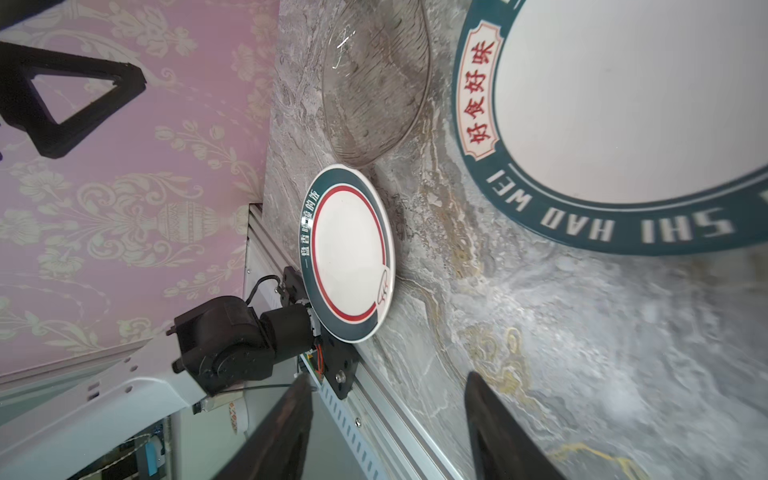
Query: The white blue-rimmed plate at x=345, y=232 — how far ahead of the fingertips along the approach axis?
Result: 22.2 centimetres or so.
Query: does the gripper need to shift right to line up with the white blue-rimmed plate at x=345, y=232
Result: no
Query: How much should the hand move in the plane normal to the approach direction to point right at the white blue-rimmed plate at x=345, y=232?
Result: It's 4.4 centimetres left and 5.3 centimetres down.
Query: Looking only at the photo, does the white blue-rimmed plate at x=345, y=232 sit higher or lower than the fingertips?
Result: In the photo, the white blue-rimmed plate at x=345, y=232 appears higher than the fingertips.
